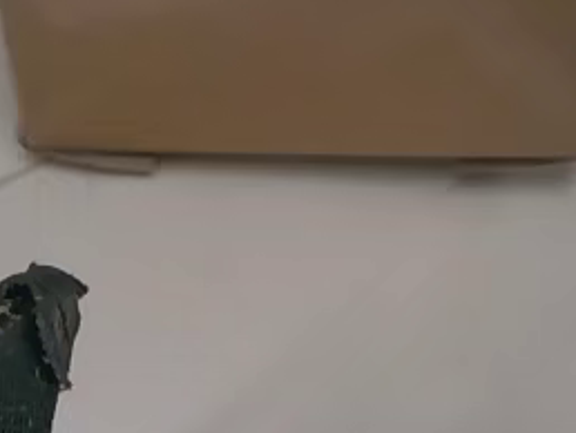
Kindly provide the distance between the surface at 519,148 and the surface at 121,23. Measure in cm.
14.5 centimetres
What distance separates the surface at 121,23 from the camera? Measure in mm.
291 millimetres
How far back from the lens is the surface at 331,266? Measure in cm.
29.5 centimetres
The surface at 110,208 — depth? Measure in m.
0.309 metres
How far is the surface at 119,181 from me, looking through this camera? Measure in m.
0.319 metres
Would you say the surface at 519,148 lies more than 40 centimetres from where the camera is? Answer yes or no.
No
